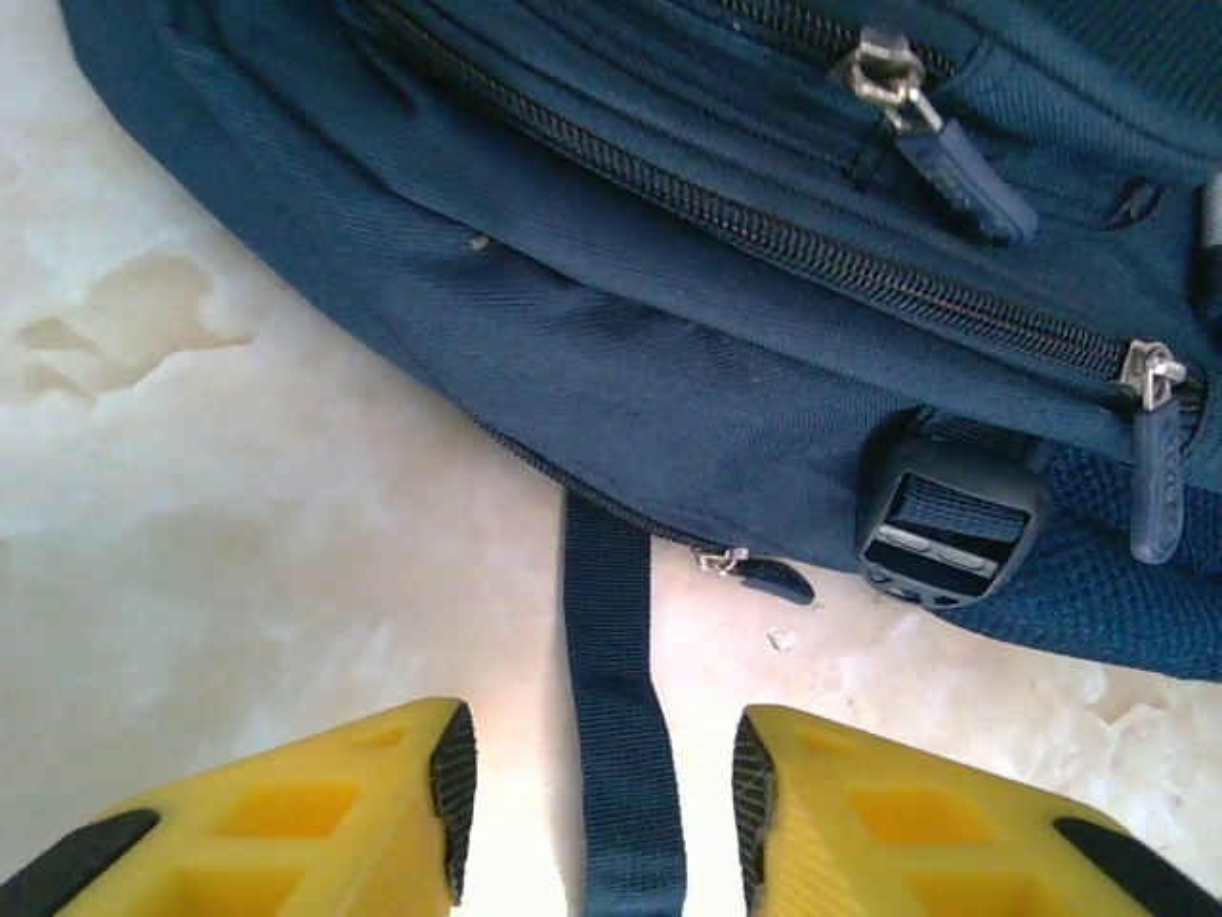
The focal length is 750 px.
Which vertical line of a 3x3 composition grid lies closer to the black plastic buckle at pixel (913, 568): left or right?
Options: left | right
right
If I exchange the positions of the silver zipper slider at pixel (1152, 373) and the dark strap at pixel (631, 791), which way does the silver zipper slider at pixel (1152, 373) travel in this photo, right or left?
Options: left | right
left
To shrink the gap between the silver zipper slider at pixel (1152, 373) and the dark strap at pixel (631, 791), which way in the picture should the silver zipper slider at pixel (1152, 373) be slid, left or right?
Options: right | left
left
